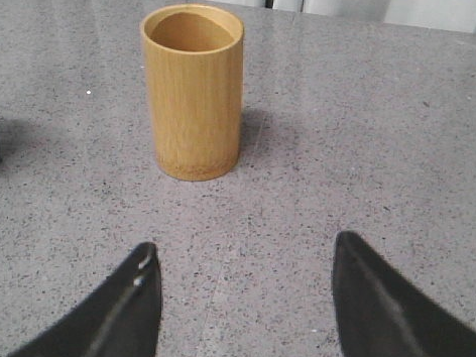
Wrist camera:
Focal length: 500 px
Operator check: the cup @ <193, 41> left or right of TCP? I'd say left.
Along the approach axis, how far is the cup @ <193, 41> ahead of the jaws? Roughly 13.2in ahead of the tips.
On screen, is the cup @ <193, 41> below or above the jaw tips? In the picture, the cup @ <193, 41> is above the jaw tips.
